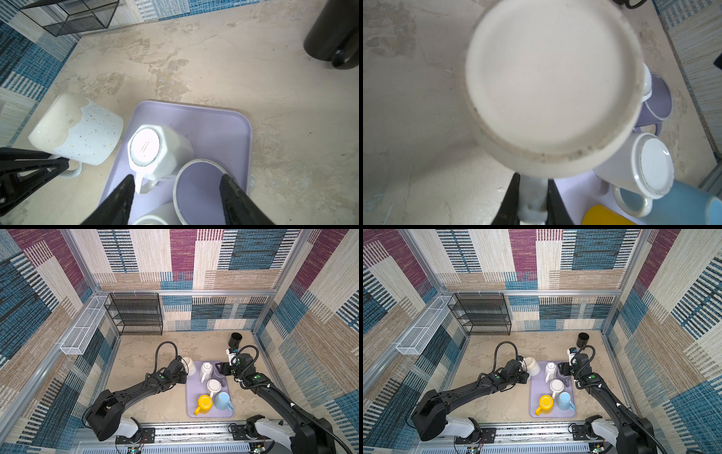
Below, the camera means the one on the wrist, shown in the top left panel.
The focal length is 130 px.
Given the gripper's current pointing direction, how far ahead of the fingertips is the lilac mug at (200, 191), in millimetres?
Depth-wise, along the approach, the lilac mug at (200, 191) lies in front of the fingers by 32 millimetres.
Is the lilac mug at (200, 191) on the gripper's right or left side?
Compared with the jaws, the lilac mug at (200, 191) is off to the right.
